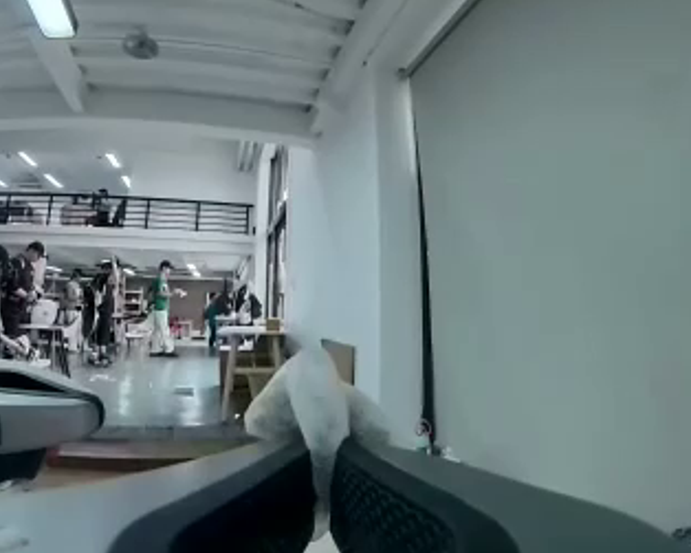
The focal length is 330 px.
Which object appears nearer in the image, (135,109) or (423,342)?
(423,342)

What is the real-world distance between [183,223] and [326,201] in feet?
8.90

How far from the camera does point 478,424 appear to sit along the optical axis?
1.27 meters

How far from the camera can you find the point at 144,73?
199.7 cm

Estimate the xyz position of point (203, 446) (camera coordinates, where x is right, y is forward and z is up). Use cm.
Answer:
(-101.0, 211.9, -122.0)

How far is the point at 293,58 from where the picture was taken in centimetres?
204.2

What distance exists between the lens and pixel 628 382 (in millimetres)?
726

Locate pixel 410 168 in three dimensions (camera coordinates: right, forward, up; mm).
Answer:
(351, 1743, 580)

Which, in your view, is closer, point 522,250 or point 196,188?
point 522,250

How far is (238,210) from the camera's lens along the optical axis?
4384 mm

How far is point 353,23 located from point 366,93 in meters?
0.47

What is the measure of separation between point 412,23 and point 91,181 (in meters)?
4.56

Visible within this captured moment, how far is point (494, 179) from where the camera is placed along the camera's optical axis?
1232mm

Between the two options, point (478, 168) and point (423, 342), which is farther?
point (423, 342)

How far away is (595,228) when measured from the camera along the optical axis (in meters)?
0.84

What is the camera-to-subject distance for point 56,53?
142.2cm

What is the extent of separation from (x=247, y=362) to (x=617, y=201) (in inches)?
117.07
